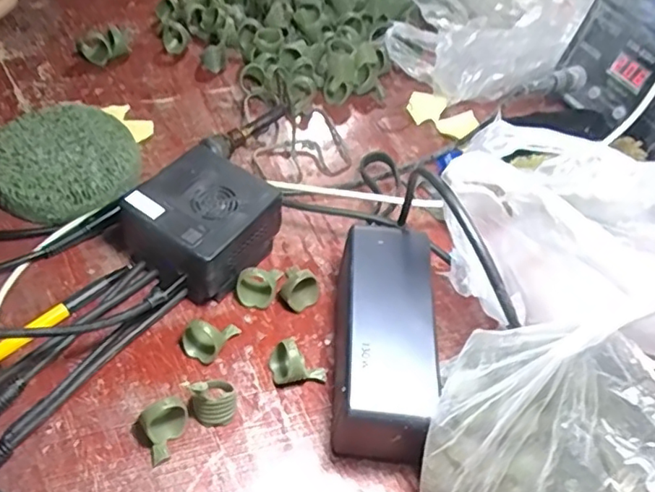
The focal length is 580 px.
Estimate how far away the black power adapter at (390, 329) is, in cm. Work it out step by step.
Edges: (392, 227), (383, 460)
Physical size ~ 13.6 cm
Apparent size = sqrt((392 - 383)**2 + (460 - 227)**2) = 233 px
Depth = focal length * physical size / apparent size = 580 * 13.6 / 233 = 33.9 cm
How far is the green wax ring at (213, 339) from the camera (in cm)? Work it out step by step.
Edges: (234, 325), (199, 362)
Physical size ~ 3.1 cm
Apparent size = sqrt((234 - 199)**2 + (362 - 325)**2) = 51 px
Depth = focal length * physical size / apparent size = 580 * 3.1 / 51 = 35.3 cm
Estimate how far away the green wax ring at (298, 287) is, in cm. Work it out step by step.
Edges: (296, 267), (296, 313)
Physical size ~ 3.0 cm
Apparent size = 313 - 267 = 46 px
Depth = focal length * physical size / apparent size = 580 * 3.0 / 46 = 37.8 cm
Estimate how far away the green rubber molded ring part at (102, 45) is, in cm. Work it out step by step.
Edges: (80, 55), (126, 34)
Physical size ~ 4.5 cm
Apparent size = sqrt((126 - 80)**2 + (55 - 34)**2) = 51 px
Depth = focal length * physical size / apparent size = 580 * 4.5 / 51 = 51.2 cm
